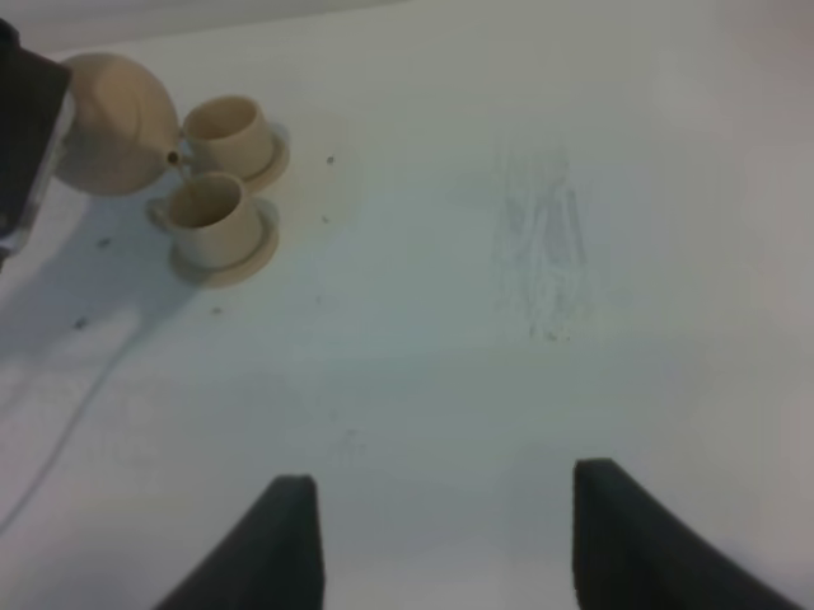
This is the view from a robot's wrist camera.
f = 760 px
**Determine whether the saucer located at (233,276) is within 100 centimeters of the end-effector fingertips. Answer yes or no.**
yes

